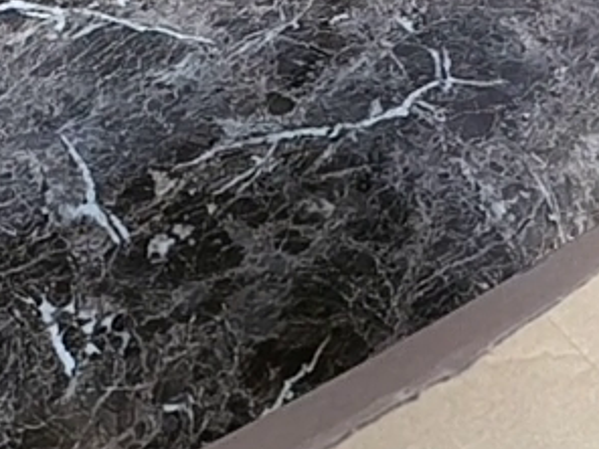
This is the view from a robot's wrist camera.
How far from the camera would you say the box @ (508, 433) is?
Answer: about 16.7 cm
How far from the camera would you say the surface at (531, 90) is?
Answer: about 45.4 cm
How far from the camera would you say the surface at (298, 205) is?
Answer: about 37.9 cm
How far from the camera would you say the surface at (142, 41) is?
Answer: about 39.3 cm
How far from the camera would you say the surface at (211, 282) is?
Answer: about 35.2 cm
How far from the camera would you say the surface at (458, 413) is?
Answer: about 16.4 cm
